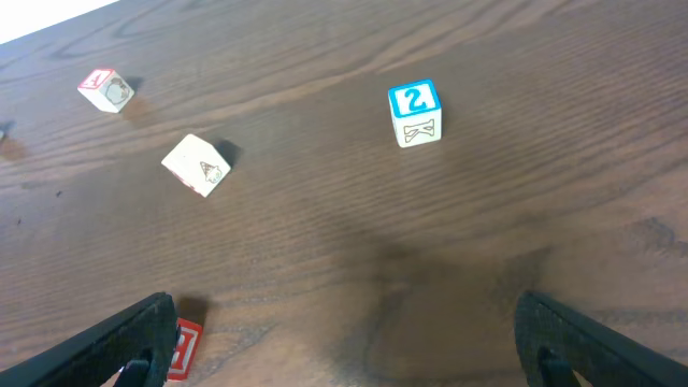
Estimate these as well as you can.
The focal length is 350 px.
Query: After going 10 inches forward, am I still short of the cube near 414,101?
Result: No.
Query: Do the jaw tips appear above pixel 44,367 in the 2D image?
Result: Yes.
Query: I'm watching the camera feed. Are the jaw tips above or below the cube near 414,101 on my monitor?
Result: Below.
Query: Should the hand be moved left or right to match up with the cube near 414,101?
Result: Right.
